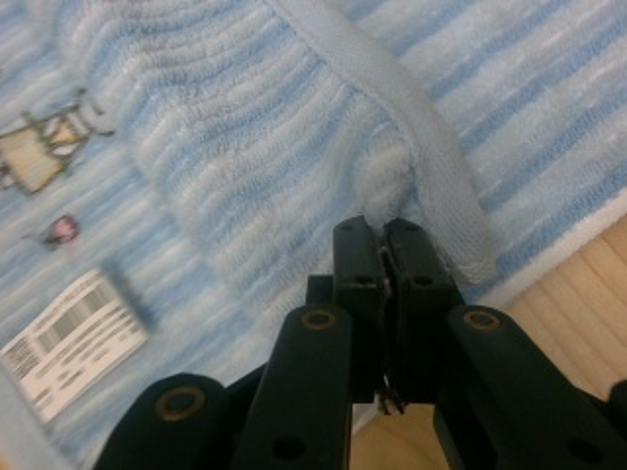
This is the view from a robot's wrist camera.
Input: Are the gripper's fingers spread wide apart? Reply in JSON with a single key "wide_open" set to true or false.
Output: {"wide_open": false}
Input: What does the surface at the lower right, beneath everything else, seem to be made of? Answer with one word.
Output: Wood
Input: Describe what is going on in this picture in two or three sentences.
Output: A dark gripper reaches in from the bottom of the view, with its two fingers close together at the edge of a fold in some soft striped fabric. The fabric is light blue and white, with a small colourful design and a white barcode sticker on the left. It lies on a pale, wood-grained surface.
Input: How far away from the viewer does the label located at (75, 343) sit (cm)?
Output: 11.7cm
